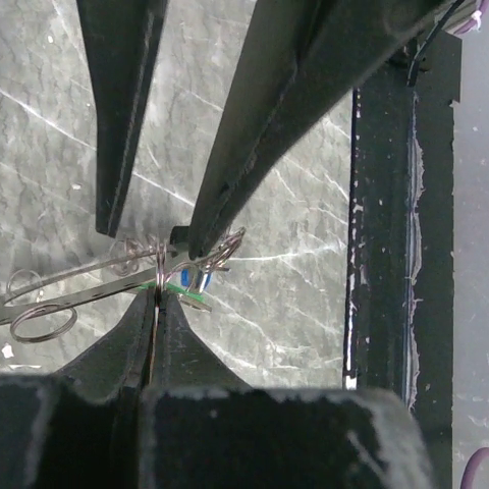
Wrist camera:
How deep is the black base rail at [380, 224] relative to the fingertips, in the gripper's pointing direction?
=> 0.174 meters.
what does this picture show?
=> Black gripper parts close in on a bunch of metal ring-handled tools over a grey marble-look surface.
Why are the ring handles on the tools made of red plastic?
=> They aren't red plastic, they're bare silvery metal.
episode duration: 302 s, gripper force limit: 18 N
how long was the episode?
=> The episode lasted 302 s.
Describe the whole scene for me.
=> A wrist or gripper camera looks down at a grey marble-patterned surface, with dark gripper parts at the bottom and more black arms reaching in from the top. Metal scissor-like tools with ring handles lie between them, along with small bits of green and blue. A scuffed black rail runs down the right side, with a plain grey area beyond it.
